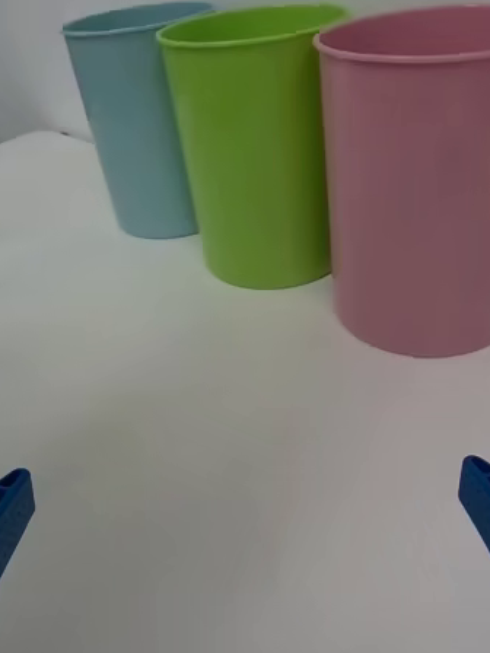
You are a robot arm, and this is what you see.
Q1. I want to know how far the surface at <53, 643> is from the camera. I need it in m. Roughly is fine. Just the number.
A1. 0.30

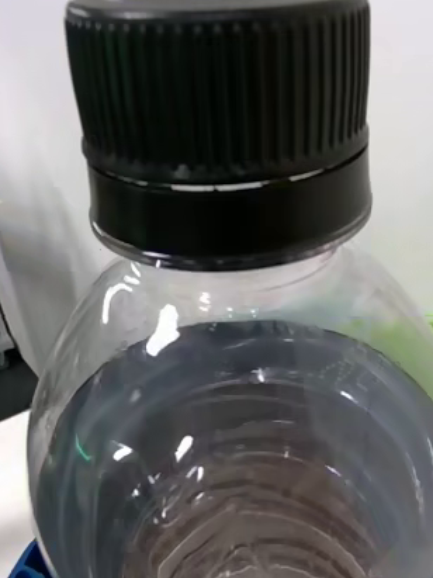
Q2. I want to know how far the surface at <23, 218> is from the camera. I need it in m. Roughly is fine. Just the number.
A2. 1.88

